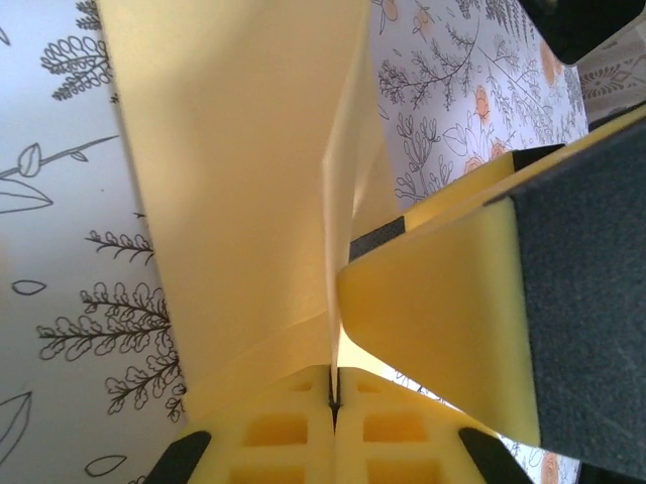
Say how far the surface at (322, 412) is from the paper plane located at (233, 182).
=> approx 6.1 centimeters
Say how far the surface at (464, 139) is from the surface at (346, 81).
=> approx 9.5 centimeters
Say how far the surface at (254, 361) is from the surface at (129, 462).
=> approx 3.4 centimeters
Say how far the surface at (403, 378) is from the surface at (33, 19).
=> approx 14.6 centimeters
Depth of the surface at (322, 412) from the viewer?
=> Somewhere near 6.8 centimeters.
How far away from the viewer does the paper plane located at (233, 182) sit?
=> Somewhere near 10.1 centimeters.
